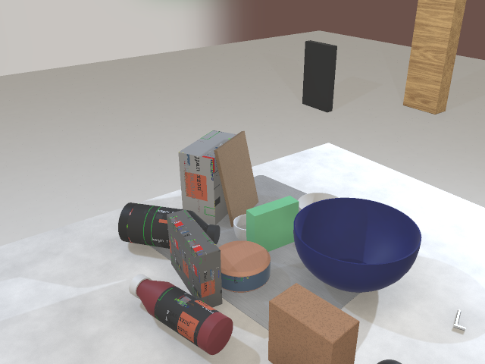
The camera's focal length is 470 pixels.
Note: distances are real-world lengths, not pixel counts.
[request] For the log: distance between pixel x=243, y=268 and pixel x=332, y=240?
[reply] 16.3 centimetres
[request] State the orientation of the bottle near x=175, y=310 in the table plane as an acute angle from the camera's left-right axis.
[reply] 40 degrees
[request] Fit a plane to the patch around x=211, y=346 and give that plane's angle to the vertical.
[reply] 0 degrees
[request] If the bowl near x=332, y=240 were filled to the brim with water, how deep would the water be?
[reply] 7.9 centimetres
